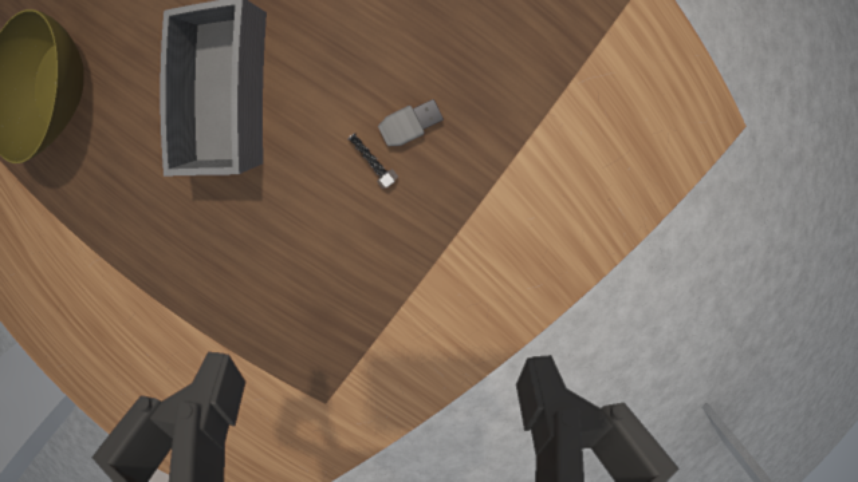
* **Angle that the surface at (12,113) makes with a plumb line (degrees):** 27
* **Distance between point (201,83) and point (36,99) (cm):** 15.7
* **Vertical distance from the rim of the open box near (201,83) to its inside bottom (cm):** 3.1
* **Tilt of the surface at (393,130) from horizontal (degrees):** 7
